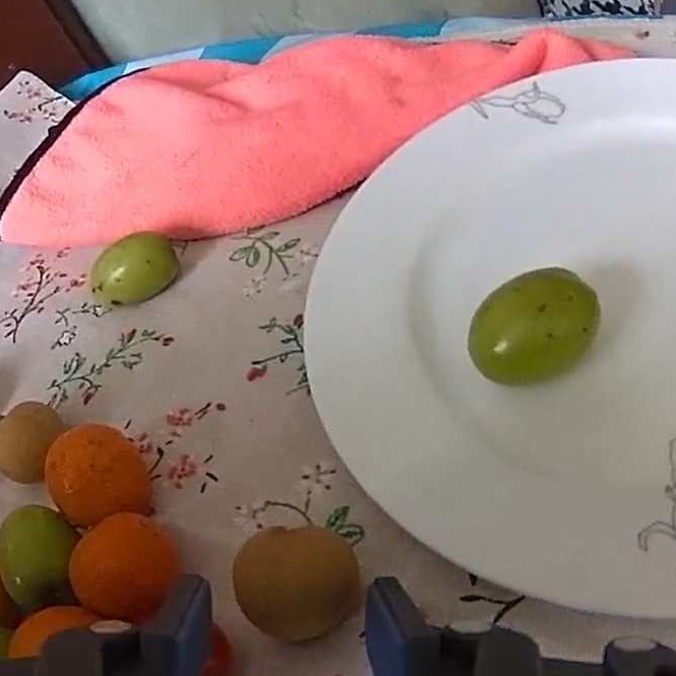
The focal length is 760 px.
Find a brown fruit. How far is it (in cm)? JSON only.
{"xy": [295, 582], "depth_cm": 17.0}
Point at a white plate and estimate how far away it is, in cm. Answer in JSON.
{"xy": [649, 161], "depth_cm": 22.0}
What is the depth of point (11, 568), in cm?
20.8
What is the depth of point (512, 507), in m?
0.170
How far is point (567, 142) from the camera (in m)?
0.236
